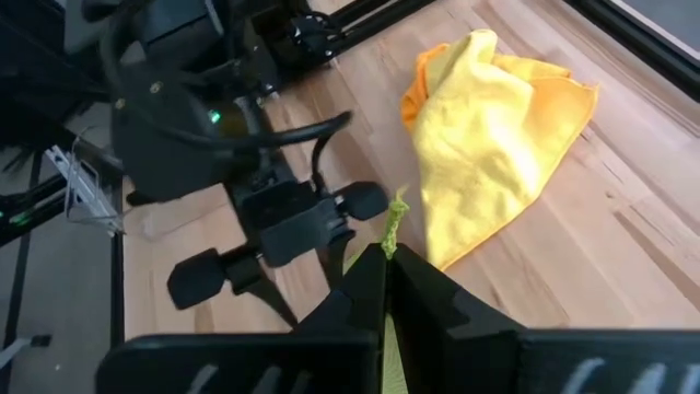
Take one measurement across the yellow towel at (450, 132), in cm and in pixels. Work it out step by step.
Actual span ≈ 19.5 cm
Endpoints: (402, 100), (540, 192)
Span in pixels = √((540 − 402)² + (192 − 100)²) = 166 px
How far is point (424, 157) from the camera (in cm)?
36.1
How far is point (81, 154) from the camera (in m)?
0.50
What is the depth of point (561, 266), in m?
0.34
